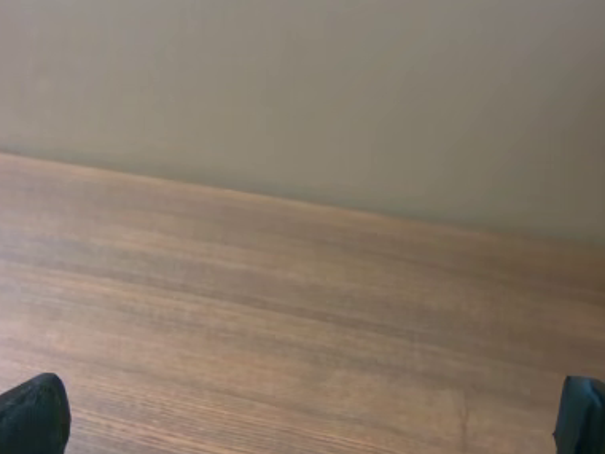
farther item, the spot at pixel (53,349) vs the spot at pixel (405,56) = the spot at pixel (405,56)
measured depth of the spot at pixel (591,72) = 529 mm
camera depth of the spot at pixel (577,182) = 581 mm
measured depth of the spot at pixel (314,413) = 342 mm
3D dist the spot at pixel (454,255) to the spot at pixel (577,182) = 177 mm
point-to-point distance the spot at pixel (314,413)–the spot at pixel (546,395) = 173 mm
the spot at pixel (454,255) camera distance = 549 mm
the spot at pixel (546,395) distance from viewpoint = 371 mm
